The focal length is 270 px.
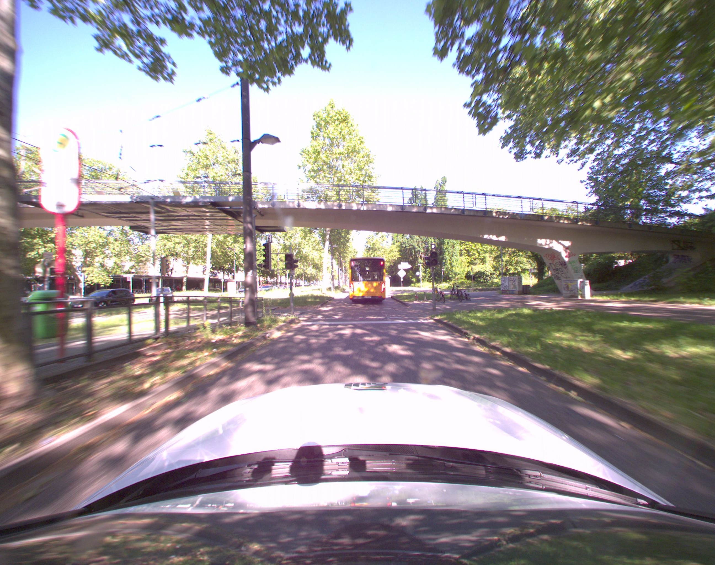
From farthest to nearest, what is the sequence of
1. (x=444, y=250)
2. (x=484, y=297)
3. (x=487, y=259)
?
(x=487, y=259) → (x=444, y=250) → (x=484, y=297)

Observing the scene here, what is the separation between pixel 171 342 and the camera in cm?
573

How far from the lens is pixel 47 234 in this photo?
36.0 m

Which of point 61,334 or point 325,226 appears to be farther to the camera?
point 325,226

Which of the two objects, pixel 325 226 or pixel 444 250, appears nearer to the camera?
pixel 325 226

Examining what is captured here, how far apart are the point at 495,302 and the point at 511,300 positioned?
151cm

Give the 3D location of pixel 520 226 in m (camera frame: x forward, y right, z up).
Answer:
(16.09, 9.50, 3.24)

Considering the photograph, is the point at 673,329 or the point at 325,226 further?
the point at 325,226

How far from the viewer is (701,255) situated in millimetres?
17251

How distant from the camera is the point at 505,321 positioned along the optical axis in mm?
8167

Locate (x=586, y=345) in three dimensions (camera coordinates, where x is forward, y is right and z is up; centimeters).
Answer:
(521, 436, -124)

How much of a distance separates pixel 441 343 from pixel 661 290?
16.2 meters

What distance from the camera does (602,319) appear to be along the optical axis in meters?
7.39

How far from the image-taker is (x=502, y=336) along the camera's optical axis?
612cm

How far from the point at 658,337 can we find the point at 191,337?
10.0 meters

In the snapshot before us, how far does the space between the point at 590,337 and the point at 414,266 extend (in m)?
55.8

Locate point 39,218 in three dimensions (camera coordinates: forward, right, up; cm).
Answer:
(1375, -1663, 316)

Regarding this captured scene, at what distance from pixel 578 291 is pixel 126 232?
55.5m

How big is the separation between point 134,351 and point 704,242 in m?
29.3

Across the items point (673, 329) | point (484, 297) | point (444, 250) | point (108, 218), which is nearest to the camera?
point (673, 329)

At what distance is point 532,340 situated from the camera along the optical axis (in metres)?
5.64

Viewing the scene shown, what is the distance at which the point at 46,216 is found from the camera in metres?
13.8

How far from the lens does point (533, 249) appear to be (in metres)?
17.3
